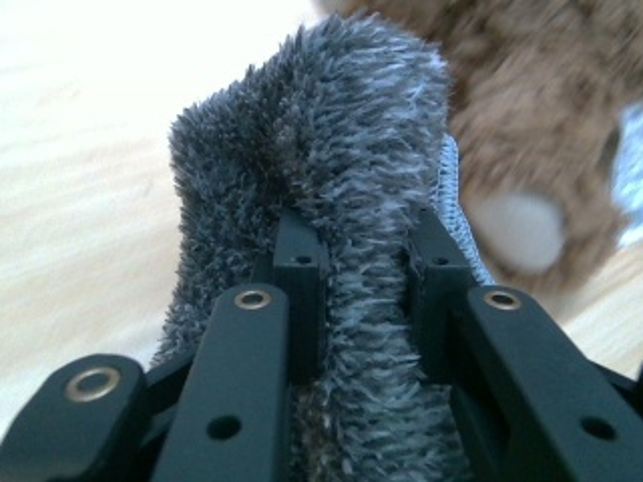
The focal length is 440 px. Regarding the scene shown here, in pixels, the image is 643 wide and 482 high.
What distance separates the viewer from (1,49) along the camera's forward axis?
27.5cm

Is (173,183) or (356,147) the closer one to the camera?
(356,147)

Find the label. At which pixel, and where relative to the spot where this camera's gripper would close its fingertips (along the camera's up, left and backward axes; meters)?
[635, 175], offset (0.030, -0.161, -0.120)

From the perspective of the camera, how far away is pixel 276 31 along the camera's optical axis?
320 millimetres

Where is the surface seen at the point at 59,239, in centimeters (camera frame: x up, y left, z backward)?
(0.0, 12.0, -20.1)

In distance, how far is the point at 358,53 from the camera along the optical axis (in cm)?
9.7

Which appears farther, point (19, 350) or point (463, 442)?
point (19, 350)

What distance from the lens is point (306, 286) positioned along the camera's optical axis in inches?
3.23

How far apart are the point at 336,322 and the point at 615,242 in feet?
0.550

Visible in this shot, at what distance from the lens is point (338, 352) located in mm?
84

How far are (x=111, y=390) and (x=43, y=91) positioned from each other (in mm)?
264

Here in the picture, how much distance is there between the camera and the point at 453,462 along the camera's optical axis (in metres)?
0.075

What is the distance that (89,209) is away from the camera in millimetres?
212

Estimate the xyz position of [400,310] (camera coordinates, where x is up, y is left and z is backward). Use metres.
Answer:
(-0.014, -0.016, -0.088)

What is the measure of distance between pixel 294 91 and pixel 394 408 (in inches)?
2.85

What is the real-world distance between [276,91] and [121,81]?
208 mm

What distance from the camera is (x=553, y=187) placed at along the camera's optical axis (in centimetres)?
18.7
